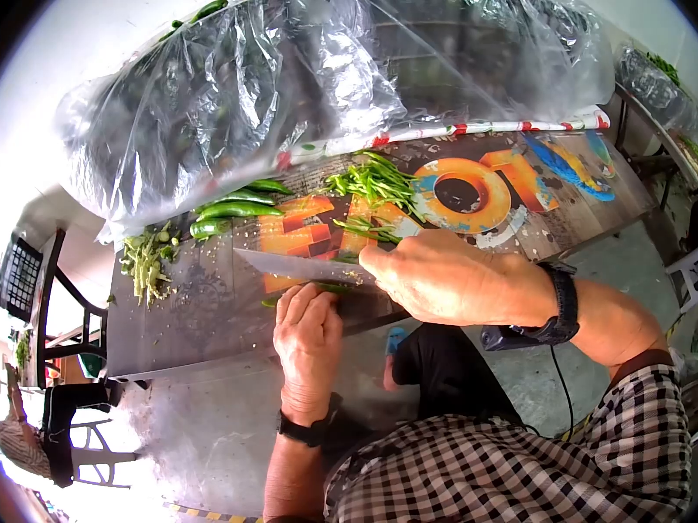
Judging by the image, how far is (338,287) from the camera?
30.0cm

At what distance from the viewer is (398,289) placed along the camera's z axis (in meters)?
0.195

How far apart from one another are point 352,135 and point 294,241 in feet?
0.603

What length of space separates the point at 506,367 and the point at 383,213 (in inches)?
34.98

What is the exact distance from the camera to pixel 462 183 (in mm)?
356

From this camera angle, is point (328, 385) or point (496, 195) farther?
point (496, 195)

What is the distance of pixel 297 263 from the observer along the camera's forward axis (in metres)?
0.240

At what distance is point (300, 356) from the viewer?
9.71 inches

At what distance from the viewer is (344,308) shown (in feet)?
0.995

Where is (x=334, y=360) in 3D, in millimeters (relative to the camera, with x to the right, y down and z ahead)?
(-16, 105, 271)

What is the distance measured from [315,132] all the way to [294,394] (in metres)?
0.368

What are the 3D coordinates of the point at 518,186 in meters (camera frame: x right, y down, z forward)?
(0.258, -0.119, 0.341)

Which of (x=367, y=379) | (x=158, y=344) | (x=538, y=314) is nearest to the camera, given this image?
(x=538, y=314)

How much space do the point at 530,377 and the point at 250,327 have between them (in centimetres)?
106.4

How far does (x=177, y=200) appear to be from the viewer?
32.8cm

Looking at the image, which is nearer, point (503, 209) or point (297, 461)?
point (297, 461)

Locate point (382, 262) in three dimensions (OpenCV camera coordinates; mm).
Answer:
(25, 1, 202)

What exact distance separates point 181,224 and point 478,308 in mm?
487

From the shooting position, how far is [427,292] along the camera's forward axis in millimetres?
181

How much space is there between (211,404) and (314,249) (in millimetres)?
1094

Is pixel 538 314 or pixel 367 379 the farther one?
pixel 367 379

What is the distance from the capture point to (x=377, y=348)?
38.95 inches

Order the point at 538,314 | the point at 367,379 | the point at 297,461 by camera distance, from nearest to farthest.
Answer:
the point at 538,314 → the point at 297,461 → the point at 367,379
